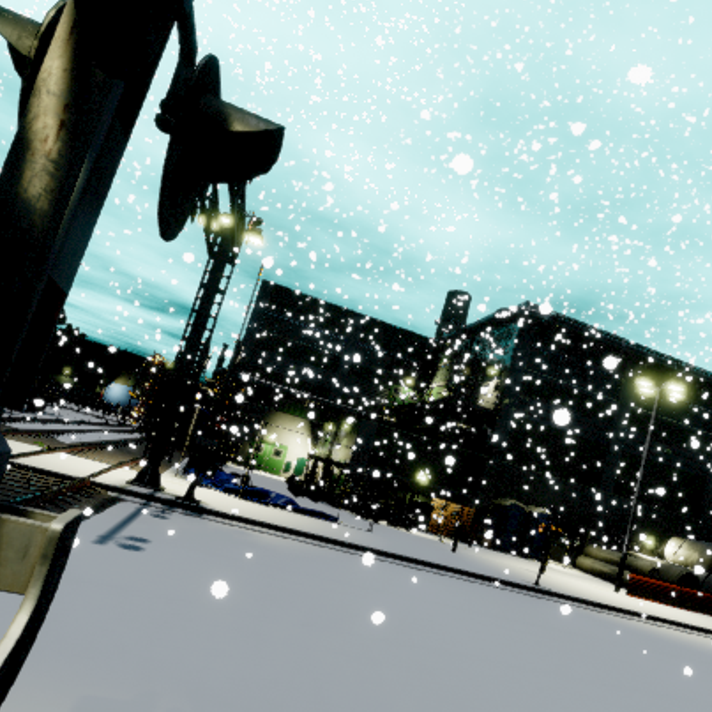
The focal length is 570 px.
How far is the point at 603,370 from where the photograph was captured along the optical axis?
3542cm

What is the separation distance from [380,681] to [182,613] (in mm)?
2919

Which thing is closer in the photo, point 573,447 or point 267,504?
point 267,504

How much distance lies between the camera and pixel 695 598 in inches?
960

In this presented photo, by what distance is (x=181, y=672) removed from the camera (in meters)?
5.98

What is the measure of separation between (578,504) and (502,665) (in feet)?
90.3

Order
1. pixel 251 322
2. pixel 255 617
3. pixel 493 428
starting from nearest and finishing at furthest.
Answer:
pixel 255 617
pixel 493 428
pixel 251 322

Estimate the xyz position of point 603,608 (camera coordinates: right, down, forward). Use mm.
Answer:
(8839, 9059, 18779)

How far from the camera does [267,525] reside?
17.0 metres

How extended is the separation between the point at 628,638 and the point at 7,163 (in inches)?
701

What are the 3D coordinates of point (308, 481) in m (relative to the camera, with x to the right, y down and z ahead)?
(-3.25, 9.06, 39.76)

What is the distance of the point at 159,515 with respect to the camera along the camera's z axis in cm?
1515

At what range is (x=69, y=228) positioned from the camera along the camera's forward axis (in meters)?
2.08

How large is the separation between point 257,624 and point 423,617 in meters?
4.36

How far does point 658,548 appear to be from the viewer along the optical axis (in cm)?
3454

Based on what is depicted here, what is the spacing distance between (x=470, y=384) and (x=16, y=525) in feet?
129

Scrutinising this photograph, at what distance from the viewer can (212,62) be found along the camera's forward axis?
2.40 meters

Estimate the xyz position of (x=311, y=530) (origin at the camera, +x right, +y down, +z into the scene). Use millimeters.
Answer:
(-1359, 5657, 17787)

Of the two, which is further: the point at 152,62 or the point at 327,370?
the point at 327,370

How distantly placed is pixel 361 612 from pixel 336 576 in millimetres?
2741

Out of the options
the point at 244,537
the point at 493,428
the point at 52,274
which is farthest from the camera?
the point at 493,428

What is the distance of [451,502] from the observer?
106 feet
